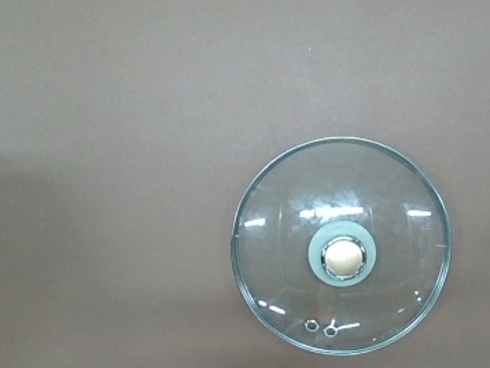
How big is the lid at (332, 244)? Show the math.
Real span ≈ 23.7 cm
Edge pixels: (233, 230), (448, 261)
Span in the image = √((448 - 233)² + (261 - 230)²) = 217 px
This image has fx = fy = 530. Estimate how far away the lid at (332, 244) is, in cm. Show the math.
Distance from the camera = focal length × real span / span in the image = 530 × 23.7 / 217 = 57.9 cm
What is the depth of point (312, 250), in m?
0.548
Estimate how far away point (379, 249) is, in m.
0.585
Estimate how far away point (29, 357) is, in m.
0.603
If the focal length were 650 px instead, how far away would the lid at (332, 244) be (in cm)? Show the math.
Distance from the camera = focal length × real span / span in the image = 650 × 23.7 / 217 = 71.0 cm
